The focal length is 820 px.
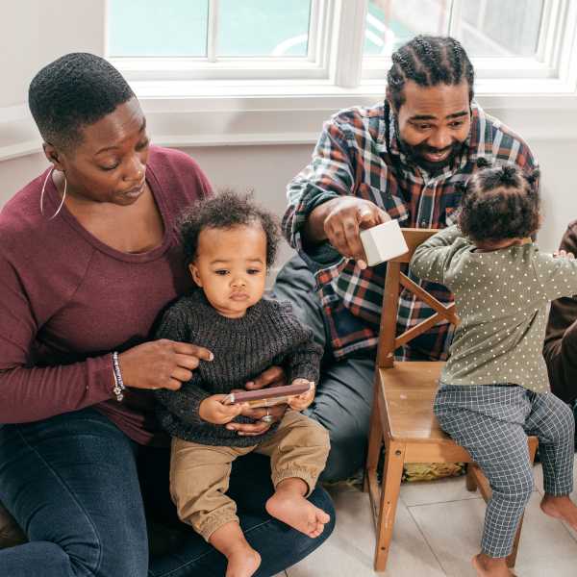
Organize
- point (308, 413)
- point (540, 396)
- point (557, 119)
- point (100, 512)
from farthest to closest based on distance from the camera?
1. point (557, 119)
2. point (308, 413)
3. point (540, 396)
4. point (100, 512)

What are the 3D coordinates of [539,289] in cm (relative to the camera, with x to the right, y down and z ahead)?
(54, 0, 175)

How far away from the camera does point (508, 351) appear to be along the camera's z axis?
1.81 metres

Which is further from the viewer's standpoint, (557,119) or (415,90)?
(557,119)

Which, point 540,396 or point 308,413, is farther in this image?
point 308,413

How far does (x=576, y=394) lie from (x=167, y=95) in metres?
1.48

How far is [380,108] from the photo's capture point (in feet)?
7.24

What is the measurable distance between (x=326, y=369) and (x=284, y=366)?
0.52 metres

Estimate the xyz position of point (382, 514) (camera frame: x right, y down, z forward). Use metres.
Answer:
(0.23, 0.55, 1.98)

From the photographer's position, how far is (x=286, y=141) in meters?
2.67

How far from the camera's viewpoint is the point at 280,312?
5.98ft

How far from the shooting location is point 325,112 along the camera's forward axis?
2.68 meters

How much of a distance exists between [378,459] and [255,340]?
711 millimetres

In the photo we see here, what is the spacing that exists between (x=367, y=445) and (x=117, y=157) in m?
1.13

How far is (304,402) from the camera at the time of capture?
5.74 ft

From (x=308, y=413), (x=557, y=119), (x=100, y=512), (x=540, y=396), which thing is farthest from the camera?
(x=557, y=119)

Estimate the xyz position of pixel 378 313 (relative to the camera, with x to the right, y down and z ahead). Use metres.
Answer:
(0.25, 0.07, 2.27)

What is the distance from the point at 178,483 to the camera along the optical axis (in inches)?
68.4

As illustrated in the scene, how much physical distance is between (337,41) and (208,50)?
43cm

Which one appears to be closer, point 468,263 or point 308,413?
point 468,263

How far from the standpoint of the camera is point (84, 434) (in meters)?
1.71

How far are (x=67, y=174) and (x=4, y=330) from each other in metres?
0.33

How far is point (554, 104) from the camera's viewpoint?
2.89m
